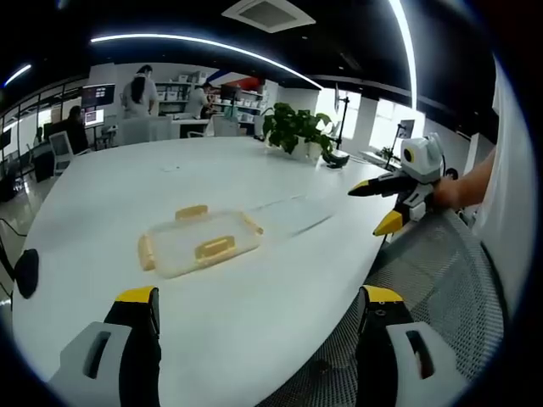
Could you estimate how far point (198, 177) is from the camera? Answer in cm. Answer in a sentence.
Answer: From the viewpoint of this photo, point (198, 177) is 49 centimeters away.
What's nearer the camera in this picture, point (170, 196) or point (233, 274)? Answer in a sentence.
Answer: Of point (170, 196) and point (233, 274), the shallower in depth is point (233, 274).
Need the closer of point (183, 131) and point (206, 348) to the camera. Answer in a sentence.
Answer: Of point (183, 131) and point (206, 348), the shallower in depth is point (206, 348).
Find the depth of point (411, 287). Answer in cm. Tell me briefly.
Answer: Judging by eye, point (411, 287) is 22 centimeters from the camera.
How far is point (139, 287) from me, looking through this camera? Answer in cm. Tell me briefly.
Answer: Judging by eye, point (139, 287) is 17 centimeters from the camera.
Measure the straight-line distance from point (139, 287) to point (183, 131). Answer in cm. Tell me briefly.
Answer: As the crow flies, point (139, 287) to point (183, 131) is 359 centimeters.
